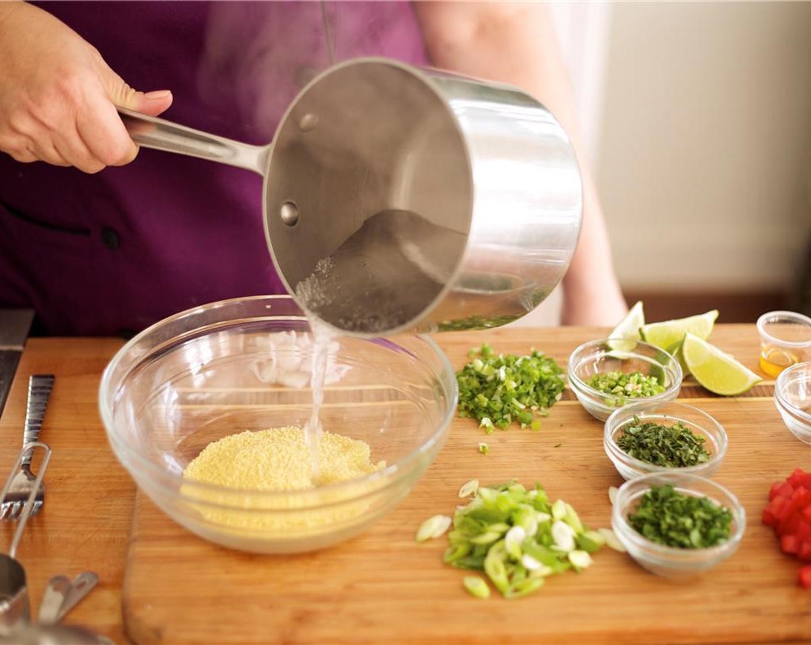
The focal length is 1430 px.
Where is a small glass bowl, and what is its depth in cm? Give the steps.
Location: (673, 554)
Opposite edges: (611, 517), (743, 535)
Size in the image = √((743 - 611)² + (535 - 517)²) = 133 px
True size ≈ 7.4 cm
Distance from the camera = focal length · true size / size in the image = 1430 · 7.4 / 133 = 79.6 cm
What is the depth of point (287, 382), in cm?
96.0
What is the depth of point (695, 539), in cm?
78.9
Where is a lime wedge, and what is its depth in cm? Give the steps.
Location: (679, 329)
Opposite edges: (642, 338), (717, 317)
Size in the image = √((717 - 642)² + (338 - 317)²) = 78 px
True size ≈ 5.5 cm
Distance from the camera = focal length · true size / size in the image = 1430 · 5.5 / 78 = 100.8 cm
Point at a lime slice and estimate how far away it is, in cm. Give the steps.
Location: (716, 367)
Opposite edges: (682, 345), (747, 389)
Size in the image = √((747 - 682)² + (389 - 345)²) = 78 px
True size ≈ 5.4 cm
Distance from the camera = focal length · true size / size in the image = 1430 · 5.4 / 78 = 99.0 cm
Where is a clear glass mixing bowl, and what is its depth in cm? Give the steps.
Location: (264, 393)
Opposite edges: (101, 408), (447, 428)
Size in the image = √((447 - 101)² + (428 - 408)²) = 347 px
True size ≈ 22.4 cm
Distance from the camera = focal length · true size / size in the image = 1430 · 22.4 / 347 = 92.3 cm
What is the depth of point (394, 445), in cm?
91.5
